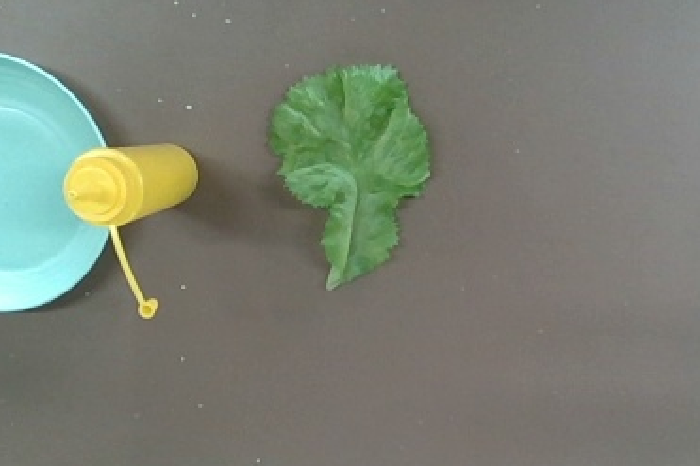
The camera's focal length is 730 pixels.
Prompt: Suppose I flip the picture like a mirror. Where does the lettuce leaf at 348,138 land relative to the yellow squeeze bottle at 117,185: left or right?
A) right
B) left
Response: B

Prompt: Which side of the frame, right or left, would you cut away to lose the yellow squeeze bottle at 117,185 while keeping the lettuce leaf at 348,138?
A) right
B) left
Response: B

